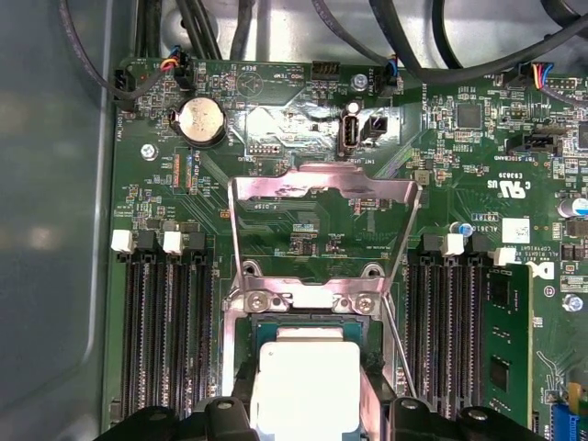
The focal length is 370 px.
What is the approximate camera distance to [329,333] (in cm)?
15.2

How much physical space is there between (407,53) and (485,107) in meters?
0.056

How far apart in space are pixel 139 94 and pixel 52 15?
3.9 centimetres

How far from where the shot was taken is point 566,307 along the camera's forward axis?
16.6cm

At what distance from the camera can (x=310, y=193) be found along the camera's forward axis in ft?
0.545

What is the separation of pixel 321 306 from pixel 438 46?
0.450 feet

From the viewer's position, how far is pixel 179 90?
16.5 centimetres

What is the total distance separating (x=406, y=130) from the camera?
0.168m

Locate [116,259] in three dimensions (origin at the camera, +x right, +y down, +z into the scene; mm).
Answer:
(-77, 15, 158)

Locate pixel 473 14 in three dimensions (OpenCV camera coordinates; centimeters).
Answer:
(9.3, -10.8, 18.4)

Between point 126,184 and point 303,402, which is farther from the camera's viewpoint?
point 126,184

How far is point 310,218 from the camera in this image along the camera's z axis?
165 mm

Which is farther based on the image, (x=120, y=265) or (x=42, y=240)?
(x=120, y=265)

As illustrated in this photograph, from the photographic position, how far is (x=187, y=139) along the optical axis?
161mm

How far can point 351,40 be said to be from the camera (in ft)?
0.417

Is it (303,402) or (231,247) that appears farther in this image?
(231,247)

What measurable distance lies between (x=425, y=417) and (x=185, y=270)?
10.8 centimetres
